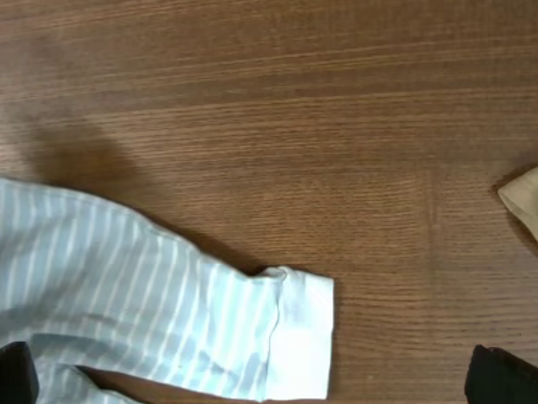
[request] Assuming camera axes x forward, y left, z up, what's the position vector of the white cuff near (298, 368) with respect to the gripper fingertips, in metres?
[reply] 0.156, -0.021, -0.058
